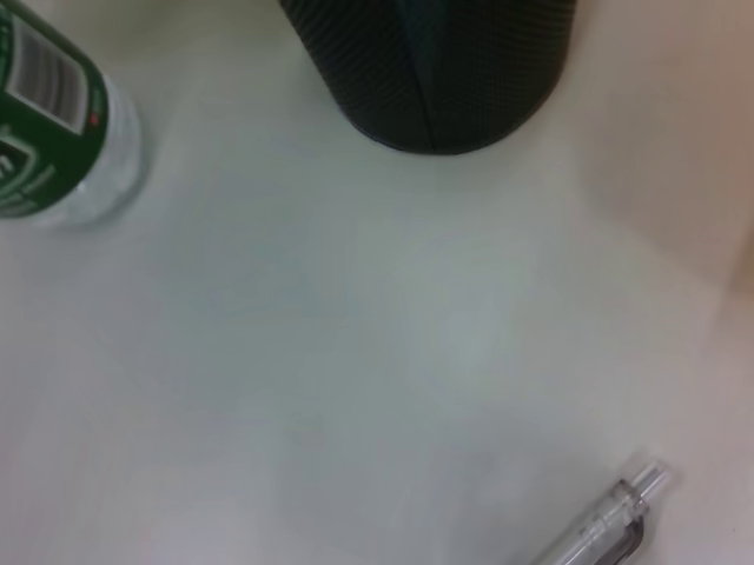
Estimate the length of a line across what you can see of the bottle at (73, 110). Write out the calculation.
Physical size ≈ 5.4 cm
Endpoints: (73, 45), (73, 224)
Size in the image = 224 - 45 = 179 px
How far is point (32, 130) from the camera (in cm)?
18.3
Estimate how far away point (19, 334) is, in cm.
23.9
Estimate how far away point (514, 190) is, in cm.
21.9
